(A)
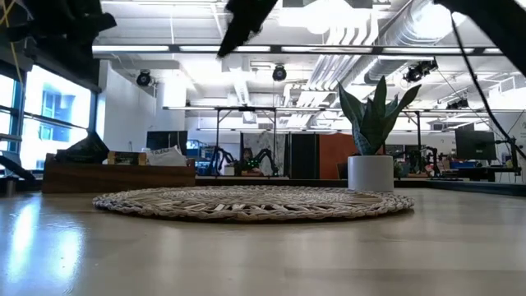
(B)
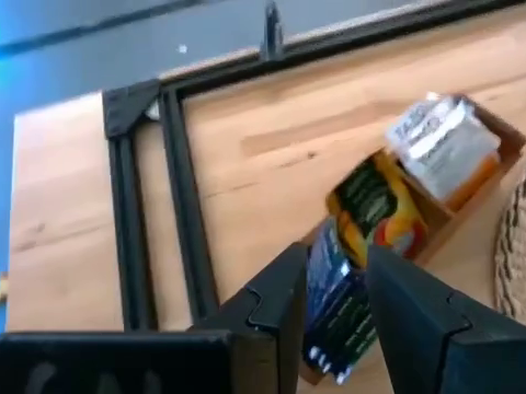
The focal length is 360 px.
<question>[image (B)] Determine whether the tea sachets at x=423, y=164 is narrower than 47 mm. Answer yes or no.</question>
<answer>No.</answer>
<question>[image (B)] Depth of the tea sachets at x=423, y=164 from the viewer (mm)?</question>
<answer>About 259 mm.</answer>
